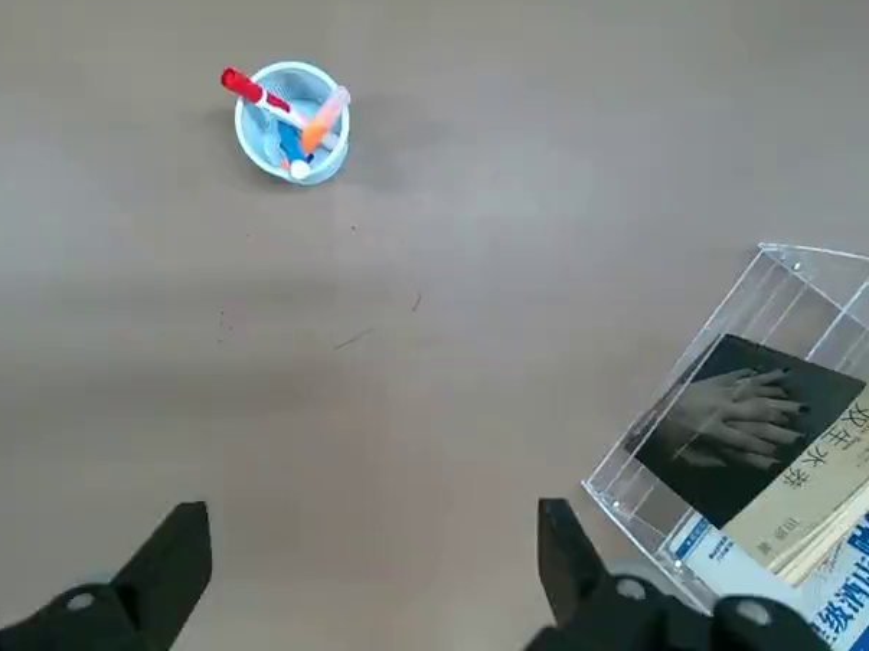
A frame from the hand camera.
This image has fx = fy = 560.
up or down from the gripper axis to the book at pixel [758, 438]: down
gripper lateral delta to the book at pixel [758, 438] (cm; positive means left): -30.4
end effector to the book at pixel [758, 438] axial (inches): 12.1
